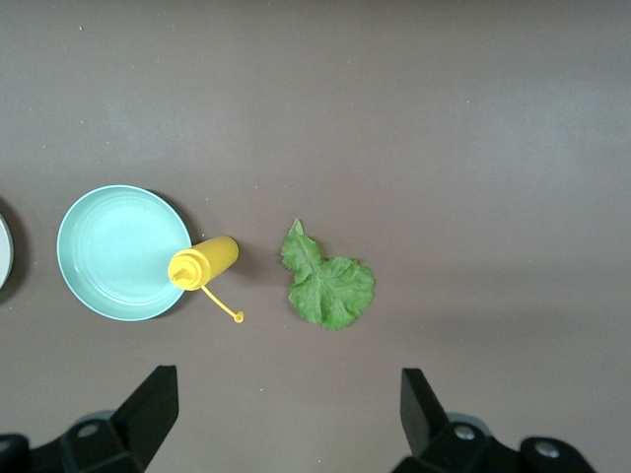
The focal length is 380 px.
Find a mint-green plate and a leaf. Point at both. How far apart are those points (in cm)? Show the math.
Mint-green plate: pixel (119, 236), depth ≈ 56.0 cm
Leaf: pixel (331, 291), depth ≈ 55.8 cm
Gap across the image ≈ 32.2 cm
Depth gap = 56.0 - 55.8 = 0.2 cm
Straight-line distance = √(gap across the image² + depth gap²) = √(32.2² + 0.2²) = 32.2 cm
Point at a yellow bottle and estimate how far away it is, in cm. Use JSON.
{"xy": [195, 265], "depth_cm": 41.4}
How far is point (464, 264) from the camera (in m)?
0.553
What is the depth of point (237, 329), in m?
0.580
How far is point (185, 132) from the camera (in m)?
0.541
